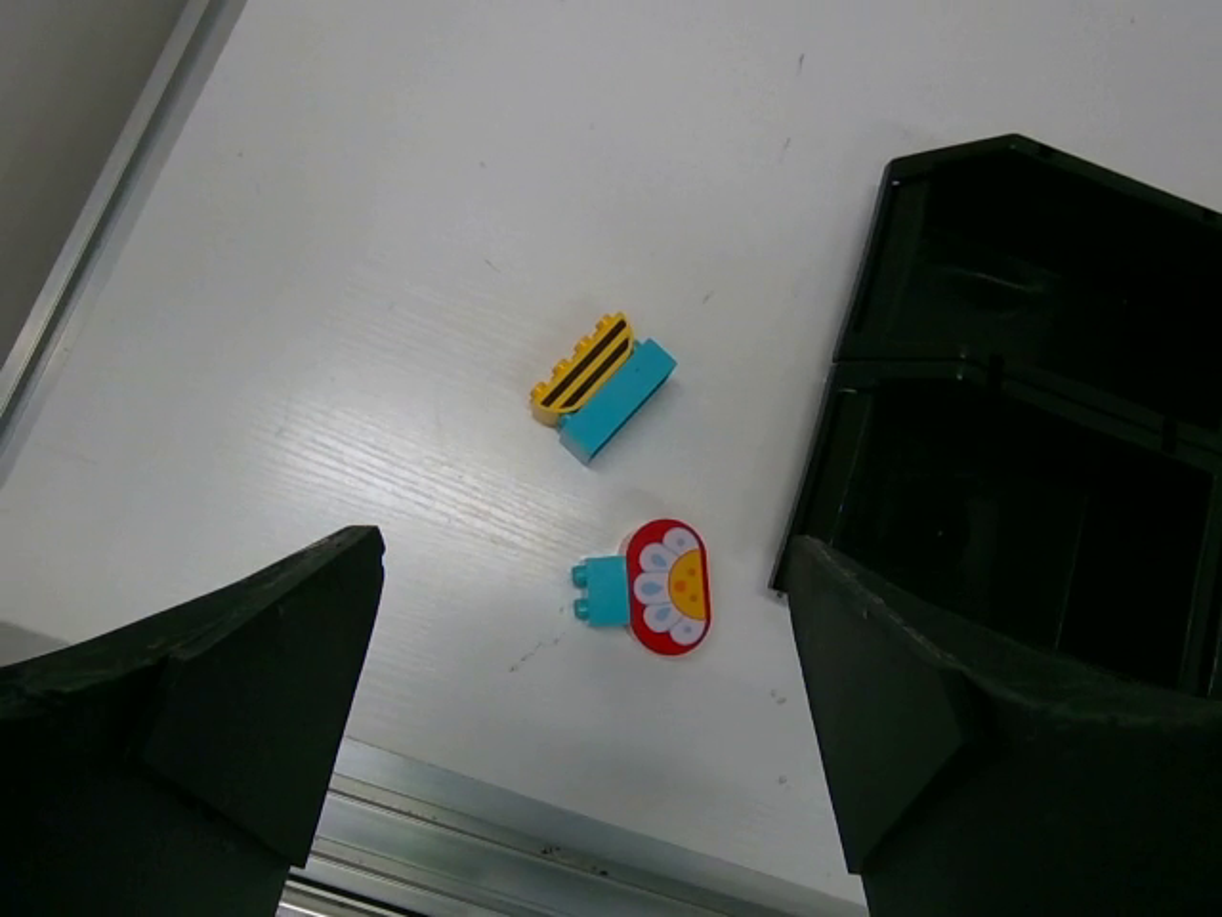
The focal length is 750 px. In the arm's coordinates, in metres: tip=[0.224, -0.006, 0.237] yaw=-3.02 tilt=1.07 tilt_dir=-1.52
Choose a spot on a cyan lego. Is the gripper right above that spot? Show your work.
Cyan lego: pixel (587, 428)
Going straight down, the gripper lands at: (535, 582)
Gap right in the picture ≈ 0.021 m
Gap up in the picture ≈ 0.071 m
Picture right, in the arm's axes = (cos(yaw), sin(yaw)) = (cos(-3.02), sin(-3.02)) = (-0.993, -0.121)
Picture up, in the arm's axes = (-sin(yaw), cos(yaw)) = (0.121, -0.993)
Move = gap right · picture right + gap up · picture up = 0.021 · (-0.993, -0.121) + 0.071 · (0.121, -0.993) = (-0.012, -0.073) m
Goal = tip + move = (0.224, -0.006) + (-0.012, -0.073) = (0.212, -0.079) m
Distance to move = √((-0.012)² + (-0.073)²) = 0.074 m
Lined up (within 0.02 m)? 0.074 ≥ 0.02, so no
